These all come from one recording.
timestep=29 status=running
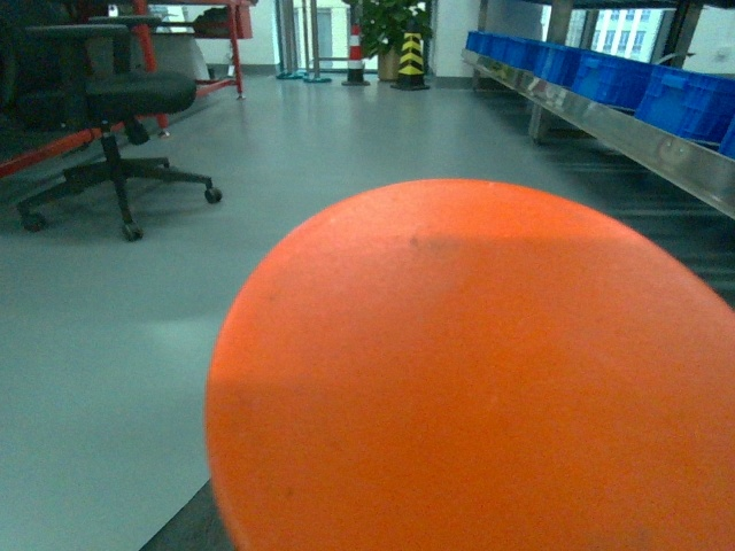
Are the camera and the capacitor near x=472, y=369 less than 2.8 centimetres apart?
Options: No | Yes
No
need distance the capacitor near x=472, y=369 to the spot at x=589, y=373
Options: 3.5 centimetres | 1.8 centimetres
1.8 centimetres
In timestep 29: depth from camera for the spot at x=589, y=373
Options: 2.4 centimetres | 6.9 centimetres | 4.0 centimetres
6.9 centimetres
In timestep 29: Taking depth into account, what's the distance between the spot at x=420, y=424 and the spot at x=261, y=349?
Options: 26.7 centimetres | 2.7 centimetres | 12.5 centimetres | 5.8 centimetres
2.7 centimetres
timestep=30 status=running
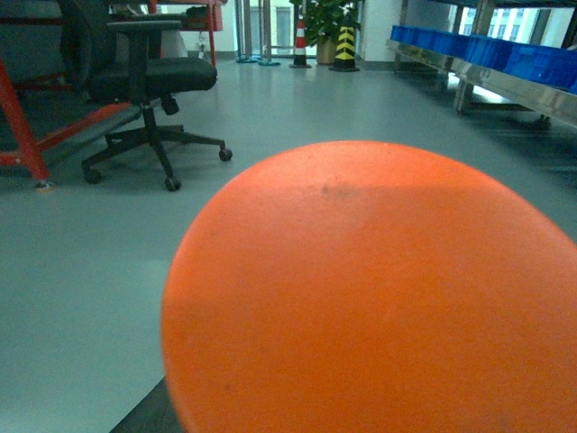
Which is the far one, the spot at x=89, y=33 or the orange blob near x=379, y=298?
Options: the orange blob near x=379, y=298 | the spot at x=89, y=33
the spot at x=89, y=33
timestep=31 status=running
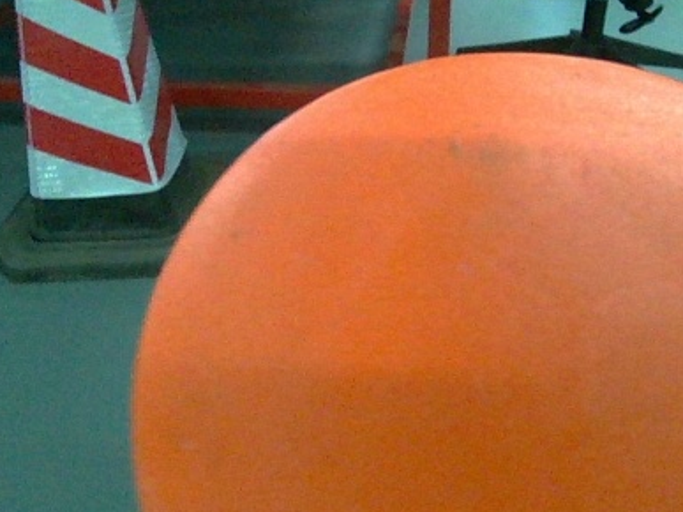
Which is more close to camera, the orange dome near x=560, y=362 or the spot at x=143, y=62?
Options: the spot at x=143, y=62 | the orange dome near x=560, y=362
the orange dome near x=560, y=362
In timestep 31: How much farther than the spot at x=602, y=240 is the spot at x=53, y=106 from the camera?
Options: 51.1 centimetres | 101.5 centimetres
101.5 centimetres
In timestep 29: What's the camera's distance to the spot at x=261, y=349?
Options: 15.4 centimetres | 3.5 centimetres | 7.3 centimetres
7.3 centimetres
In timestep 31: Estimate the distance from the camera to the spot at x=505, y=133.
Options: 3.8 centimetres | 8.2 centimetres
8.2 centimetres
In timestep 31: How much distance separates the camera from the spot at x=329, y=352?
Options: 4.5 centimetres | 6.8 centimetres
6.8 centimetres
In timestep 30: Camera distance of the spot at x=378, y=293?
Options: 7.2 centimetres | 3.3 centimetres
7.2 centimetres
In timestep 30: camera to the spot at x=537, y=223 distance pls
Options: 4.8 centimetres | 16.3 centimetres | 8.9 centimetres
8.9 centimetres
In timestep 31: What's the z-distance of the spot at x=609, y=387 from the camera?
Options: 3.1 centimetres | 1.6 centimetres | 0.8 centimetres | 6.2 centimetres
6.2 centimetres
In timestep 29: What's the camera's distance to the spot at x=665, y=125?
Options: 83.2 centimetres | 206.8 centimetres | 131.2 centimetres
131.2 centimetres
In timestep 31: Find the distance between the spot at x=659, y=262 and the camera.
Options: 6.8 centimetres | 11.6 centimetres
6.8 centimetres
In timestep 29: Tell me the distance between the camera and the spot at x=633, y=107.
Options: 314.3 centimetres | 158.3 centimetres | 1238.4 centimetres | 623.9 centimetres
158.3 centimetres
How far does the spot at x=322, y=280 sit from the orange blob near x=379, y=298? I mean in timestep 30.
1.2 centimetres
